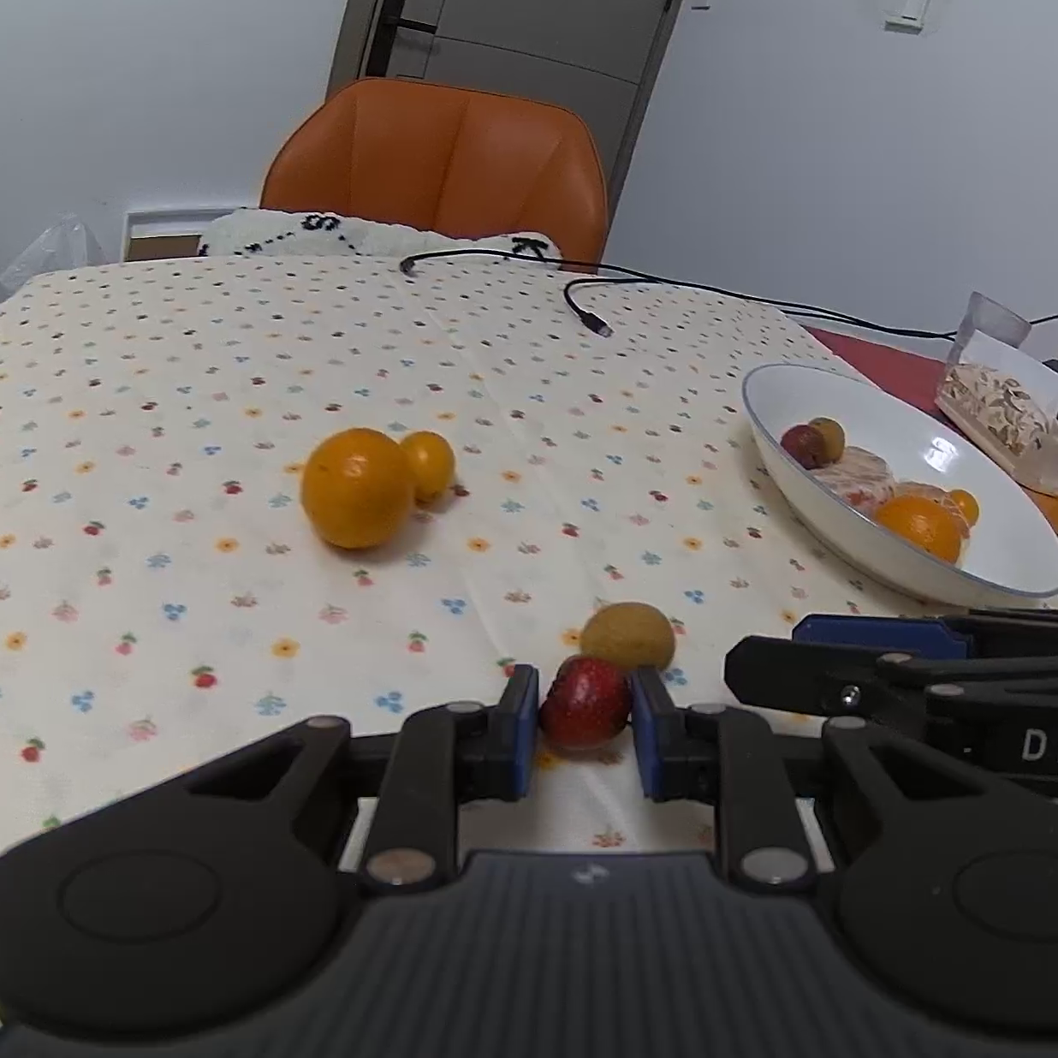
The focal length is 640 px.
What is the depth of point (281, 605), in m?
0.17
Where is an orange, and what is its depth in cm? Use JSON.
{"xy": [355, 480], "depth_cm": 18.6}
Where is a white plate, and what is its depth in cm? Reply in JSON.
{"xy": [1012, 561], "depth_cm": 29.7}
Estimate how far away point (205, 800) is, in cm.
6.4
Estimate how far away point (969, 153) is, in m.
0.80
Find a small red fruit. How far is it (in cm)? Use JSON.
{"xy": [584, 712], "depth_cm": 14.4}
